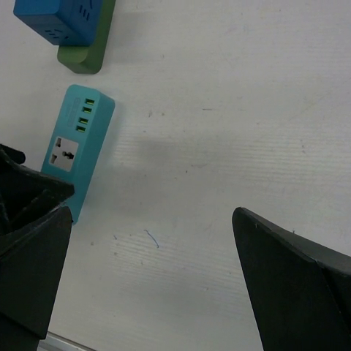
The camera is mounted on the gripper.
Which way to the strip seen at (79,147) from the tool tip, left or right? Left
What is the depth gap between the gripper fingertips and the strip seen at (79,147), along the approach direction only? 14.4 centimetres
